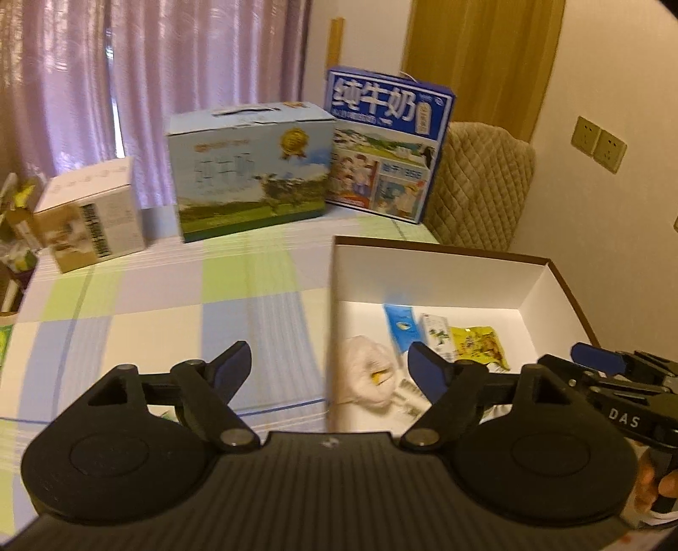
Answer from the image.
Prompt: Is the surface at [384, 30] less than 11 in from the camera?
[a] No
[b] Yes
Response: [a] No

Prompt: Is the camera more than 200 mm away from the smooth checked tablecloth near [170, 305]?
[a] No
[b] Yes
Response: [b] Yes

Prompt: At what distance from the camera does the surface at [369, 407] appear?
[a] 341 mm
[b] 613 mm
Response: [a] 341 mm

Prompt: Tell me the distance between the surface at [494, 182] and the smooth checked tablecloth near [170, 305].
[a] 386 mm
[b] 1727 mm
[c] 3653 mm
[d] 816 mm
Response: [d] 816 mm

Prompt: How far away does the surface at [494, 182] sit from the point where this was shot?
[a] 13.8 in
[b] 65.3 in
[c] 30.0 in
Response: [c] 30.0 in

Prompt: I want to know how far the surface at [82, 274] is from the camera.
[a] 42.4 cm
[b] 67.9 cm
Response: [a] 42.4 cm

